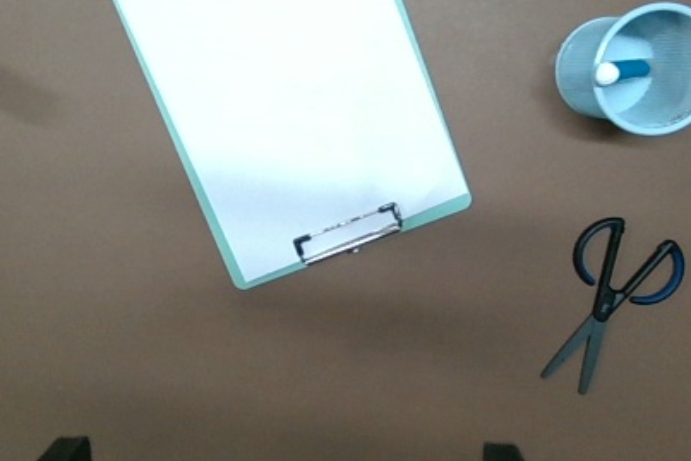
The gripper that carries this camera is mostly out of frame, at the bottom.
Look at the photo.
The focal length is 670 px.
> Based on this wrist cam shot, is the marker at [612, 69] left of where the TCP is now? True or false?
false
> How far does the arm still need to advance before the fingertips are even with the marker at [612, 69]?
About 285mm along the axis.
